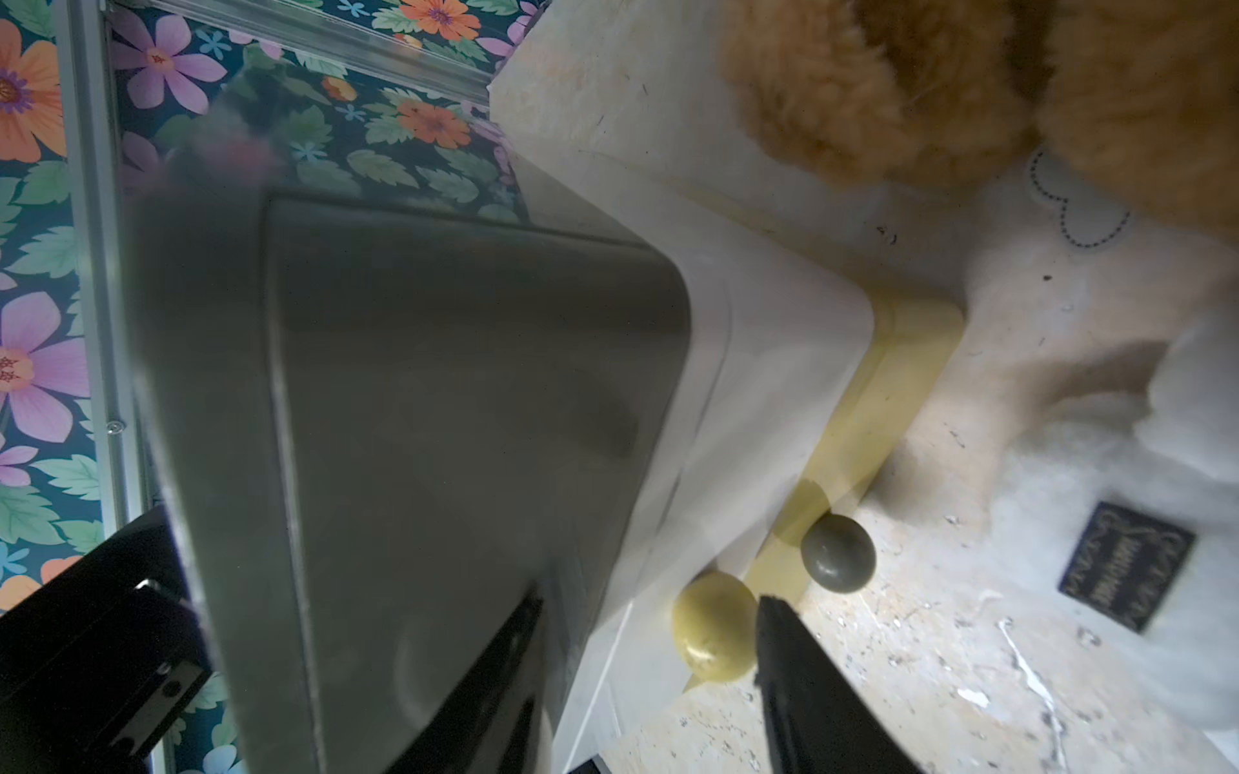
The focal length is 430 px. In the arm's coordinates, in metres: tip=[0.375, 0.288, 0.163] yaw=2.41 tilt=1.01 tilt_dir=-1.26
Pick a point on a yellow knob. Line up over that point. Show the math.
Yellow knob: at (716, 603)
Spot straight below the gripper: (933, 502)
Error right in the image: about -0.014 m
Error up in the image: about -0.013 m
Image right, in the arm's axes = (cos(yaw), sin(yaw)) = (cos(2.41), sin(2.41)) = (-0.744, 0.668)
Image up, in the arm's axes = (-sin(yaw), cos(yaw)) = (-0.668, -0.744)
Move = error right * image right + error up * image up = -0.014 * (-0.744, 0.668) + (-0.013) * (-0.668, -0.744) = (0.019, 0.000) m
Goal = tip + move = (0.375, 0.288) + (0.019, 0.000) = (0.394, 0.288) m
Distance to move = sqrt(0.019^2 + 0.000^2) = 0.019 m
Lined up before the move (within 0.02 m)? 0.019 < 0.02, so yes
